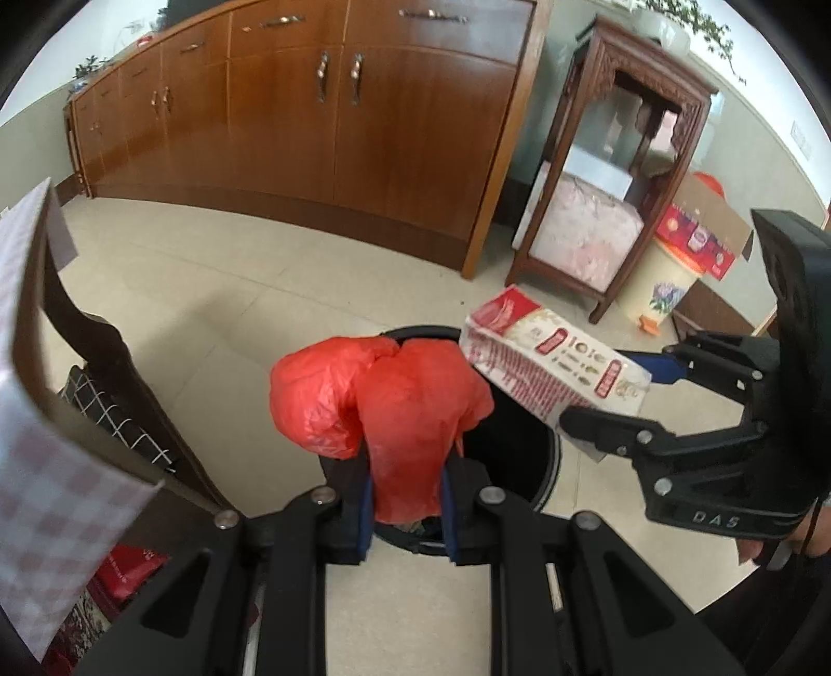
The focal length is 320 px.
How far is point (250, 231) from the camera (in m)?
0.853
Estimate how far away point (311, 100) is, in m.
0.563
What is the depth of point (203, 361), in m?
0.559
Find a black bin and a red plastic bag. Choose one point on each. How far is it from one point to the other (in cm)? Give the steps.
Black bin: pixel (518, 449), depth ≈ 35.5 cm
Red plastic bag: pixel (312, 384), depth ≈ 11.7 cm
Gap in the image plane ≈ 20.0 cm
Depth gap = 35.5 - 11.7 = 23.8 cm
Straight-line distance = √(gap in the image plane² + depth gap²) = √(20.0² + 23.8²) = 31.1 cm
